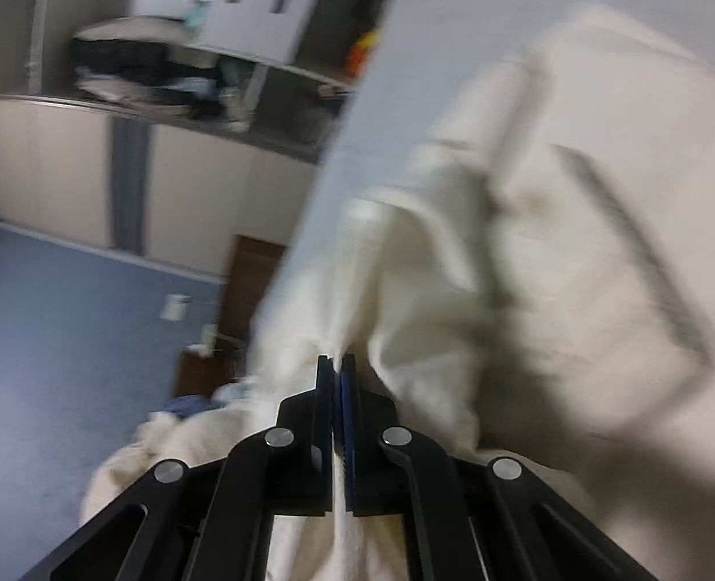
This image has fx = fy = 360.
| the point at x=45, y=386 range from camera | 1.22 m. |
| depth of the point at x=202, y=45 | 1.12 m. |
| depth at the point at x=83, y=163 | 1.34 m. |
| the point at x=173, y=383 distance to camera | 1.55 m. |
